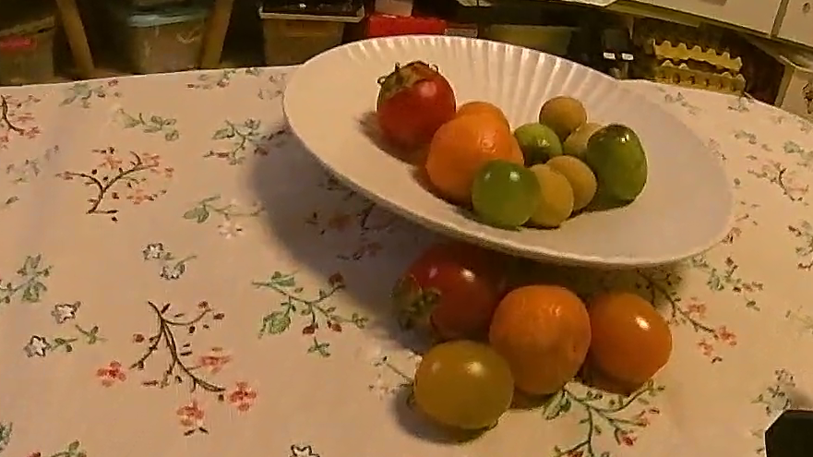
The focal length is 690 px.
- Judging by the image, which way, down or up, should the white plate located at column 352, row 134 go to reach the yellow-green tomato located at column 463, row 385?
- Down.
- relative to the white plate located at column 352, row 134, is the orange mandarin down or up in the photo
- Down.
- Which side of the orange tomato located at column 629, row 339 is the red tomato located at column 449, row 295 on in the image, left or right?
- Left.
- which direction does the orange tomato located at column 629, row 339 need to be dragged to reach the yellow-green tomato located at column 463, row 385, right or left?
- Left.
